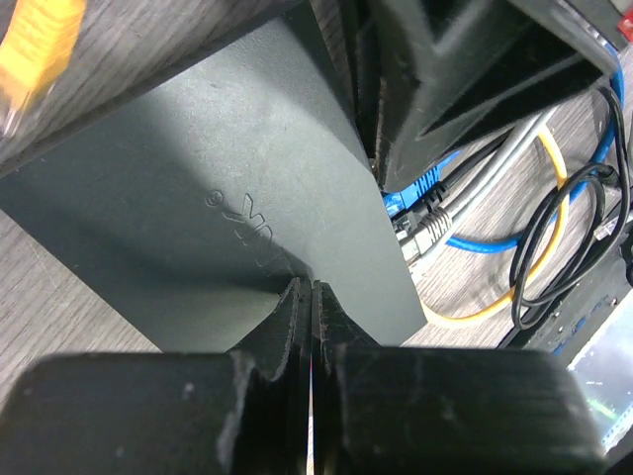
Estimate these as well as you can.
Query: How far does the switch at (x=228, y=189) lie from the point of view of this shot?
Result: 12.1 centimeters
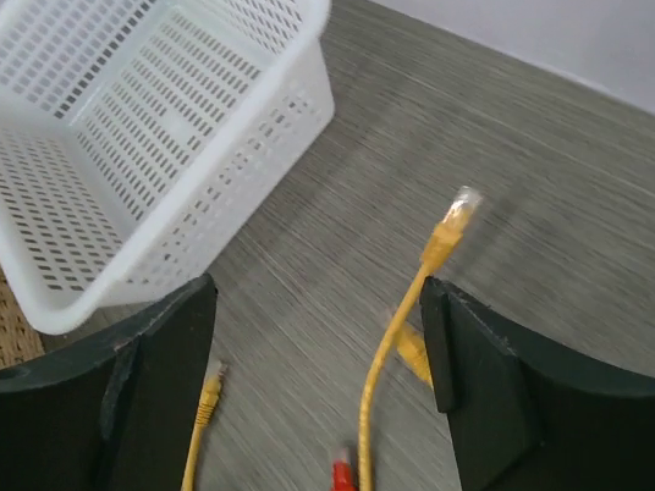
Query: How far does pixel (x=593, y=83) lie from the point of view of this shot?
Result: 27.2 centimeters
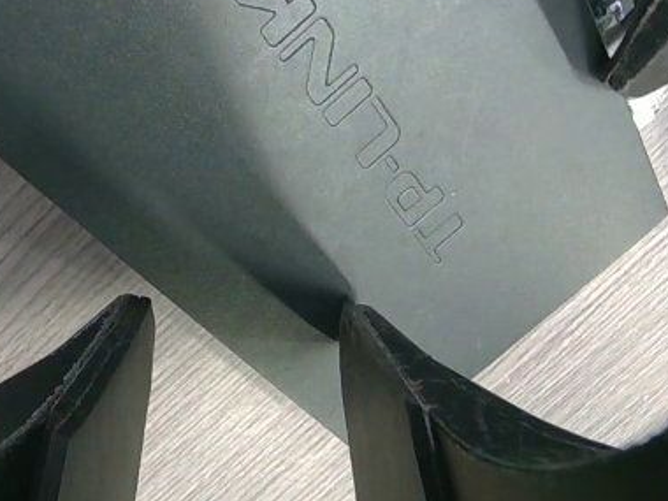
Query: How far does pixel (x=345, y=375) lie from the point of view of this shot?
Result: 14.2 centimeters
